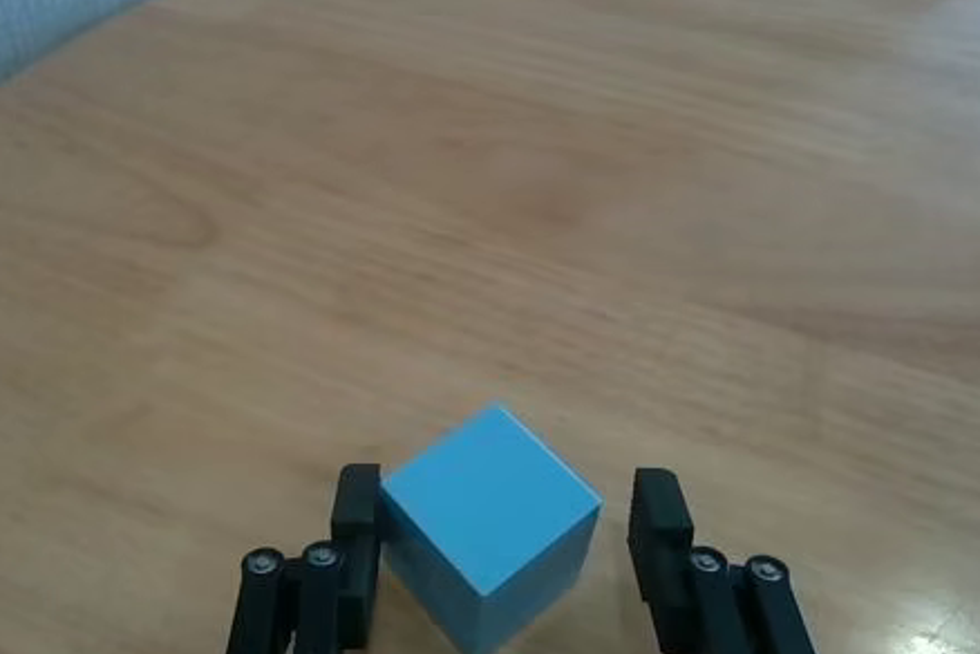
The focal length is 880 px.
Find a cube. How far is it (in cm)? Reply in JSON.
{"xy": [491, 522], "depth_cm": 15.9}
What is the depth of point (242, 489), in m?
0.196
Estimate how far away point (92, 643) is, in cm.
17.0
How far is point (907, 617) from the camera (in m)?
0.181
